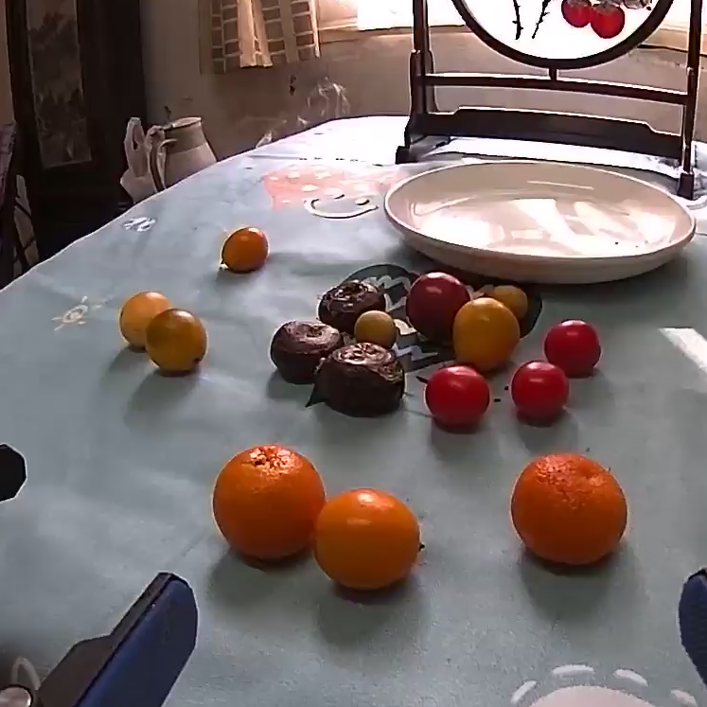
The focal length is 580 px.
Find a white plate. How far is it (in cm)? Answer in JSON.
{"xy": [544, 221], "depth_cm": 48.4}
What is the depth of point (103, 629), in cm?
18.1
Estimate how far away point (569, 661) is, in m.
0.174
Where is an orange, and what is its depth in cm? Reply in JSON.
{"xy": [566, 500], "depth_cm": 20.1}
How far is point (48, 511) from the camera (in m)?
0.235
